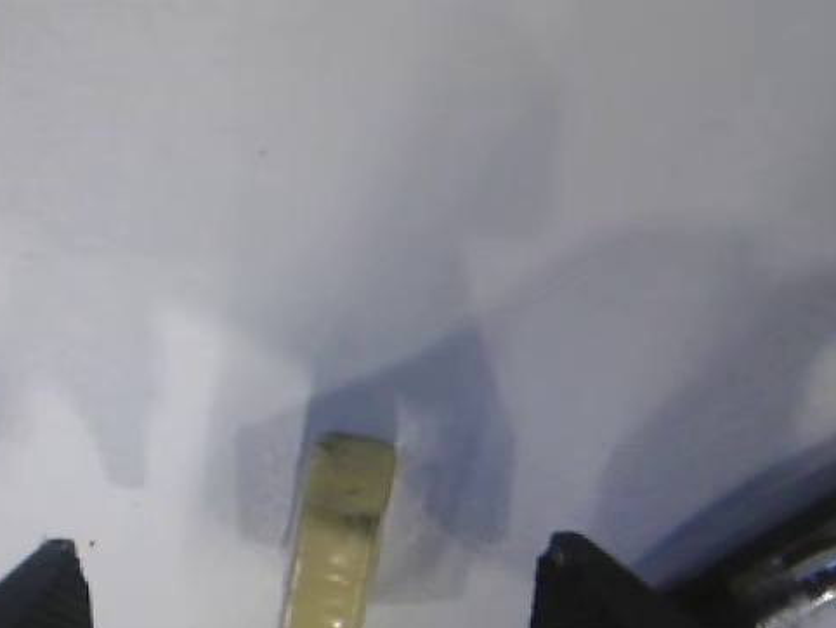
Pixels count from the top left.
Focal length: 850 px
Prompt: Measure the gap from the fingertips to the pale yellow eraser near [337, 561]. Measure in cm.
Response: The straight-line distance between the gripper tips and the pale yellow eraser near [337, 561] is 0.7 centimetres.

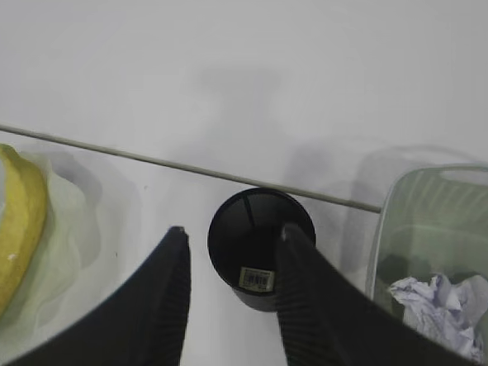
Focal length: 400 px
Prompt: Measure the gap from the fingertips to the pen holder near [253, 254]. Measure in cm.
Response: The straight-line distance between the gripper tips and the pen holder near [253, 254] is 28.8 centimetres.

